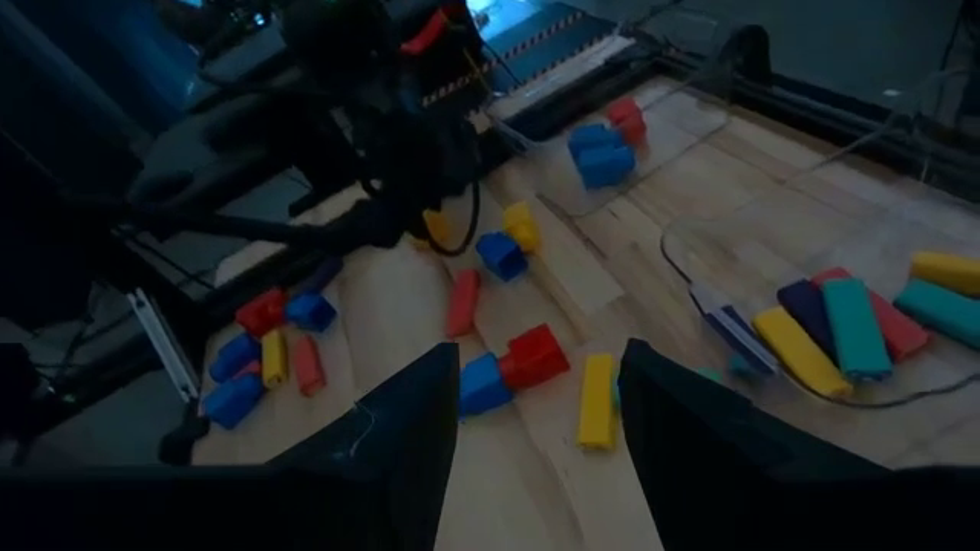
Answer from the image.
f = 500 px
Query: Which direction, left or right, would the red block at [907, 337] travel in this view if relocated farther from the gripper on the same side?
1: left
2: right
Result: 2
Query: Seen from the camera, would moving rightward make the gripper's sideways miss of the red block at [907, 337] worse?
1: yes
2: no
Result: 2
